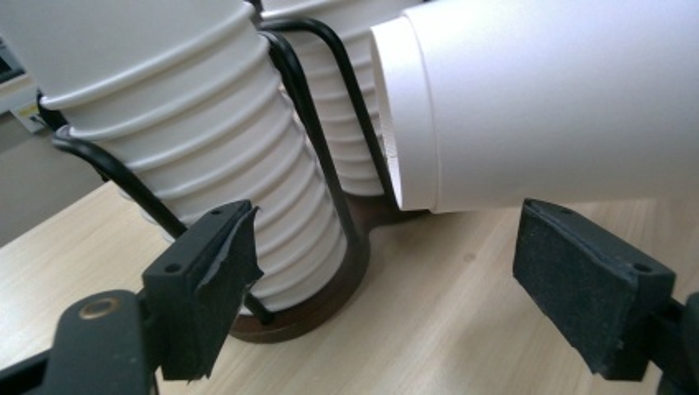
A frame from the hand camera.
closer to camera (the point at <140, 71> vs the point at <335, 231>) ... the point at <140, 71>
depth to the point at <182, 162> ... 133 mm
line length the point at <414, 60> to the point at <43, 292> ... 367 mm
estimated depth of the point at <414, 60> ... 88 mm
camera-to-point at <43, 292> distance ... 301 mm
distance to the point at <86, 188> minus distance to the point at <539, 341> ... 1160 mm
